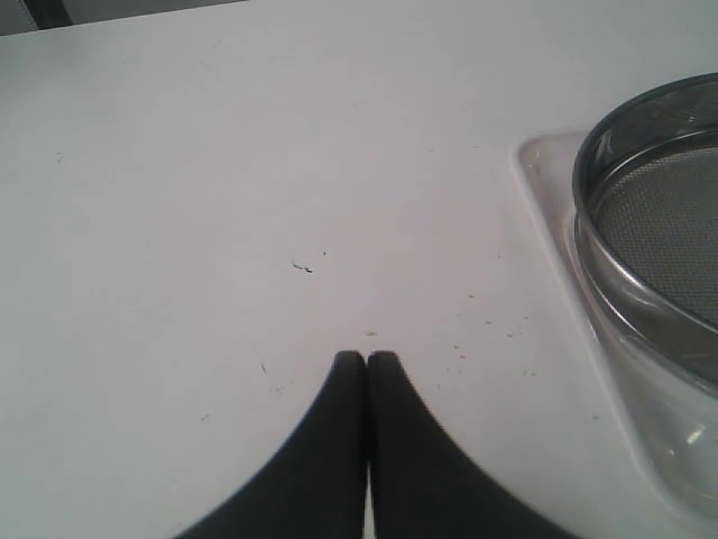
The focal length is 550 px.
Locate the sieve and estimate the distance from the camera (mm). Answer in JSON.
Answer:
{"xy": [628, 282], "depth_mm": 234}

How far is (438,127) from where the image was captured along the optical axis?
1.347ft

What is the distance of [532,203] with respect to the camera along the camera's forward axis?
0.33 meters

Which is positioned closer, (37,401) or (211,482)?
(211,482)

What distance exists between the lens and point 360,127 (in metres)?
0.42

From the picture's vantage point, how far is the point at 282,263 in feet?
1.06

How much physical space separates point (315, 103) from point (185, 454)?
30.2 centimetres

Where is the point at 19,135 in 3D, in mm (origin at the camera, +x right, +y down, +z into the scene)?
(-287, -93, 475)

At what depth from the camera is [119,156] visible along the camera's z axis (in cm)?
43.2

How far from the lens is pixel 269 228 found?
34.8cm

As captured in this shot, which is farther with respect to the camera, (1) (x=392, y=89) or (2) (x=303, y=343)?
(1) (x=392, y=89)

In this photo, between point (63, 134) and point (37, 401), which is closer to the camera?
point (37, 401)

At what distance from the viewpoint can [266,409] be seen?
255mm

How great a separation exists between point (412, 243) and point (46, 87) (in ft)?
1.41

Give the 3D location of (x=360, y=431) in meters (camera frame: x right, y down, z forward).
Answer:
(0.001, 0.029, 0.085)

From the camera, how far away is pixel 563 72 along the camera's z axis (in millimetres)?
445

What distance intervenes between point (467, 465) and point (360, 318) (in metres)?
0.21

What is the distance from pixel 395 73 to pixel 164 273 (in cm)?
26.8
